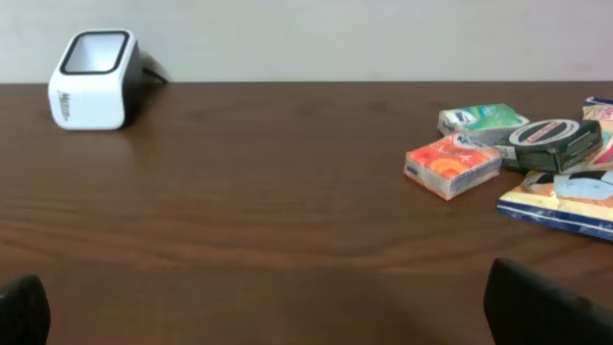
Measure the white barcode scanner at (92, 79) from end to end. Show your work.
Real size ~ 10.6 cm
Opposite edges: (51, 79), (141, 79)
Size in pixels = 141 - 51 = 90 px
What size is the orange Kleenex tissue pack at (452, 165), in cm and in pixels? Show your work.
Real size ~ 7.5 cm
Opposite edges: (416, 180), (492, 149)
Size in pixels = sqrt((492 - 416)**2 + (180 - 149)**2) = 82 px
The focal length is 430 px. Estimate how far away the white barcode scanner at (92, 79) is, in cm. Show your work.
Distance from the camera = focal length * real size / size in pixels = 430 * 10.6 / 90 = 50.6 cm
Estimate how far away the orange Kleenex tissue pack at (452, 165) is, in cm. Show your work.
Distance from the camera = focal length * real size / size in pixels = 430 * 7.5 / 82 = 39.3 cm
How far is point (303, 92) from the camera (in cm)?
58.5
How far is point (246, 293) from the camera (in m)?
0.303
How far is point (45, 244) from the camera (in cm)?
35.3
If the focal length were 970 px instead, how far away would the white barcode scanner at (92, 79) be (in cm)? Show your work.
Distance from the camera = focal length * real size / size in pixels = 970 * 10.6 / 90 = 114.2 cm
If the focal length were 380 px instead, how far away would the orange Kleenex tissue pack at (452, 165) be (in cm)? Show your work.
Distance from the camera = focal length * real size / size in pixels = 380 * 7.5 / 82 = 34.8 cm
